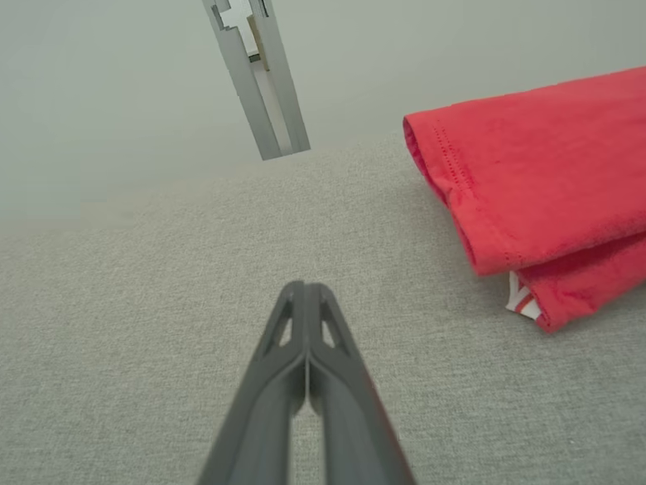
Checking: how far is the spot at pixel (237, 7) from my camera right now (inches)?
24.7 in.
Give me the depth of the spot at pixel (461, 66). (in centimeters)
67.4 cm.
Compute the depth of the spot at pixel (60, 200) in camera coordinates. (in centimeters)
82.1 cm.
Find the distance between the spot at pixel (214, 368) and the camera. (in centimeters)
22.2 cm.
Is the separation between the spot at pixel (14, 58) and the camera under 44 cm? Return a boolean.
False
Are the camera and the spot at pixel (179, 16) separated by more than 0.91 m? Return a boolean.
False
